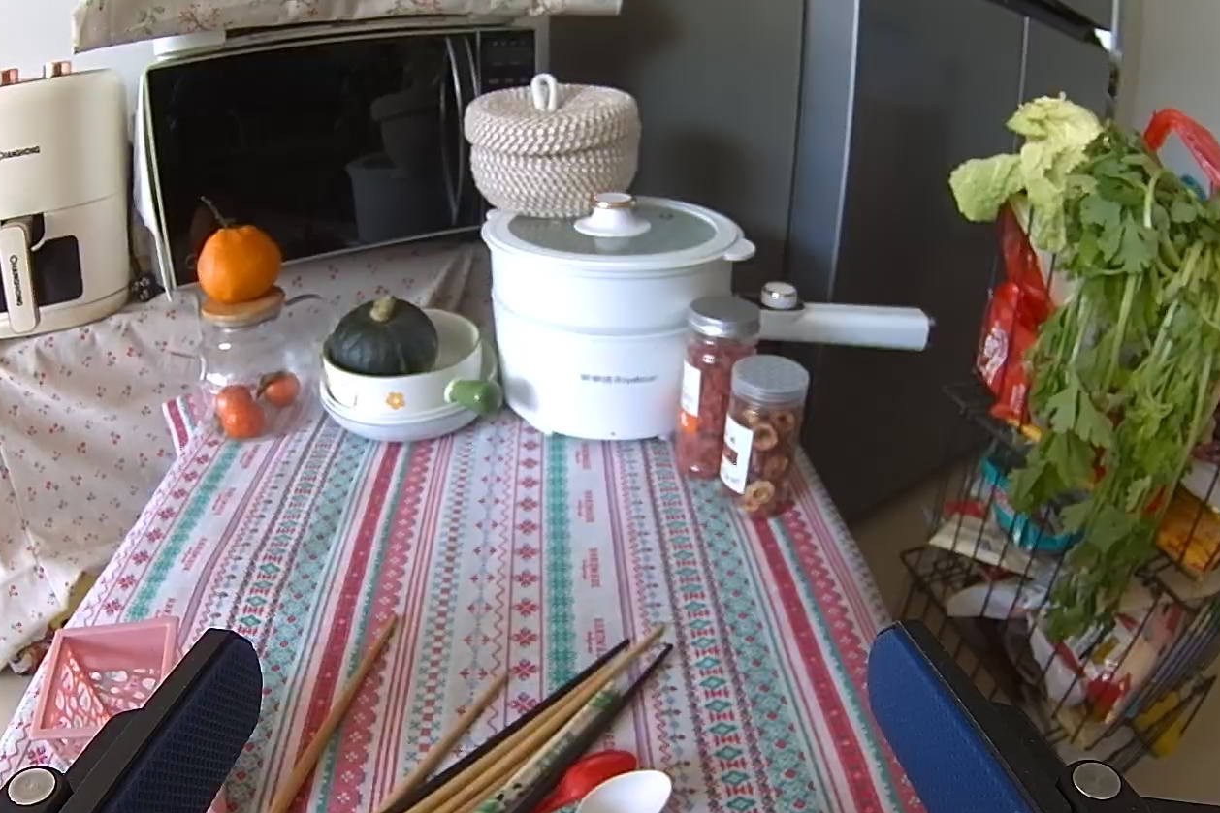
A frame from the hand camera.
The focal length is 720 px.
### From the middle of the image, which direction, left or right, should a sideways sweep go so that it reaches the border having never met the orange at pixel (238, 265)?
right

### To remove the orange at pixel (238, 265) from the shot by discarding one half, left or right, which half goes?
left

